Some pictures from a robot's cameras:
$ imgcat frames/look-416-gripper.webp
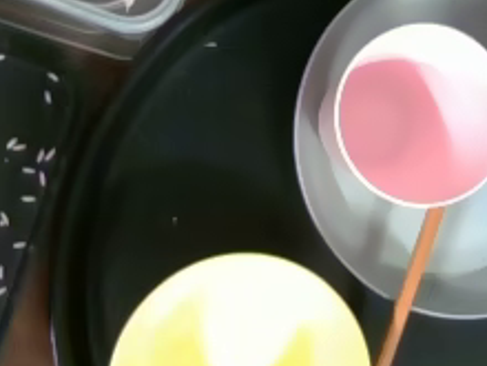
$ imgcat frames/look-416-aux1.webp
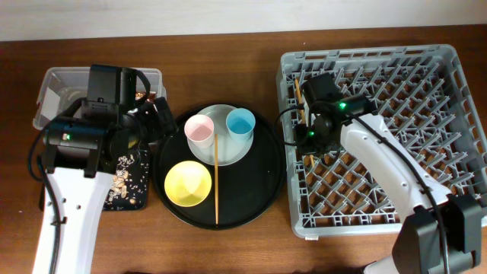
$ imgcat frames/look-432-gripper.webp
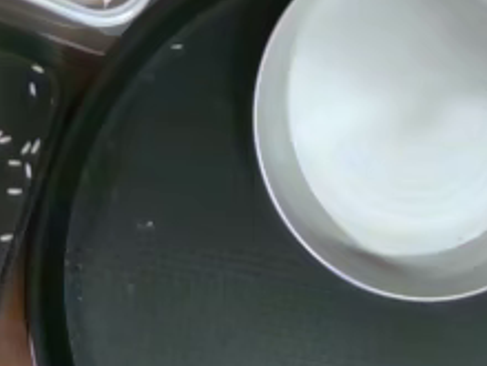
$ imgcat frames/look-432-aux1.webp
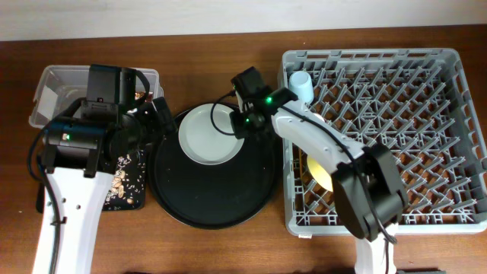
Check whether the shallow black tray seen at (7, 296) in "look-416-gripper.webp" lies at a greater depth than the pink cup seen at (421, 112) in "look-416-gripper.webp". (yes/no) Yes.
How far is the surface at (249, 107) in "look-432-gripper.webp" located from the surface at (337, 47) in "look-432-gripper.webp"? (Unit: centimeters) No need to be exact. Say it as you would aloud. Six centimetres.
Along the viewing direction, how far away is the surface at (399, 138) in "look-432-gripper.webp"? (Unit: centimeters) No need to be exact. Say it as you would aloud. Thirty-eight centimetres.
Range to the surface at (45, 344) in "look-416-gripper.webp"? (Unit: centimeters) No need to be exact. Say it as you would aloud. Thirty-seven centimetres.
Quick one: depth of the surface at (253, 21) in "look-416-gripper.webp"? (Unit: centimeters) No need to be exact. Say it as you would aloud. Thirty-seven centimetres.
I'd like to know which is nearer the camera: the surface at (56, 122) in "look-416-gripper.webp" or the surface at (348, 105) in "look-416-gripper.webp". The surface at (348, 105) in "look-416-gripper.webp".
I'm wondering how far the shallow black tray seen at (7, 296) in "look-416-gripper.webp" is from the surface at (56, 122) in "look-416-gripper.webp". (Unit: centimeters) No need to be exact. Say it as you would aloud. Nine centimetres.
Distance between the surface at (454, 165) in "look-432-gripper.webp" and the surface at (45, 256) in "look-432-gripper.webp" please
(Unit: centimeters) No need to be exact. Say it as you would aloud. Twenty-two centimetres.
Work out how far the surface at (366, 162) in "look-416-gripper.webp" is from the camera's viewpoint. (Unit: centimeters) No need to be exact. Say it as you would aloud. Thirty-one centimetres.
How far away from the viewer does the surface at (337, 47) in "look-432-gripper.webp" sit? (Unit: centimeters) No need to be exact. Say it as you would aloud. Thirty-eight centimetres.
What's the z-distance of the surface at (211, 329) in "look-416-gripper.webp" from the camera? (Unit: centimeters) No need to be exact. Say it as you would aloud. Thirty-seven centimetres.
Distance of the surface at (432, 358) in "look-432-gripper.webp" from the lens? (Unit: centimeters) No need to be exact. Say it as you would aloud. Thirty-nine centimetres.
